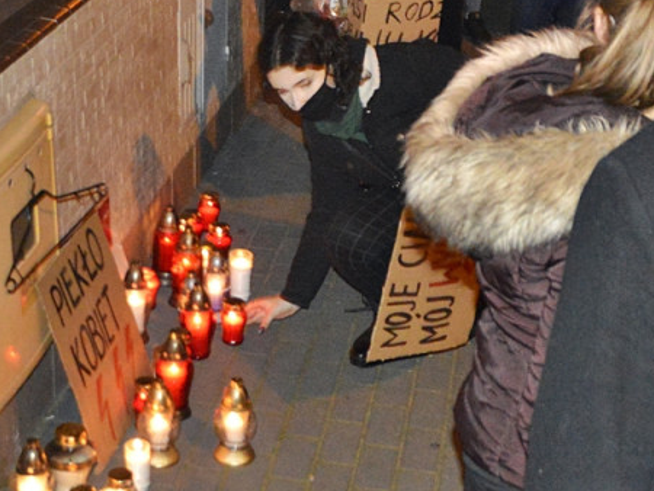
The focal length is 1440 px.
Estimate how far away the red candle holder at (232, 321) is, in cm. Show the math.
Endpoints: (236, 298), (229, 345)
Physical span ≈ 18.8 cm
Span in pixels = √((236 − 229)² + (345 − 298)²) = 48 px
Depth = focal length × physical span / span in pixels = 1440 × 18.8 / 48 = 564.0 cm
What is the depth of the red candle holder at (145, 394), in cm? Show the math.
Endpoints: (153, 376), (134, 420)
Physical span ≈ 16.2 cm
Span in pixels = √((153 − 134)² + (420 − 376)²) = 48 px
Depth = focal length × physical span / span in pixels = 1440 × 16.2 / 48 = 486.0 cm
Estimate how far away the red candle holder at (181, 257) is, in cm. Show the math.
Endpoints: (189, 229), (174, 280)
Physical span ≈ 21.1 cm
Span in pixels = √((189 − 174)² + (280 − 229)²) = 53 px
Depth = focal length × physical span / span in pixels = 1440 × 21.1 / 53 = 573.3 cm
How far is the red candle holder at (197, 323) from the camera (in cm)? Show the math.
Endpoints: (189, 292), (209, 355)
Physical span ≈ 24.8 cm
Span in pixels = √((209 − 189)² + (355 − 292)²) = 66 px
Depth = focal length × physical span / span in pixels = 1440 × 24.8 / 66 = 541.1 cm
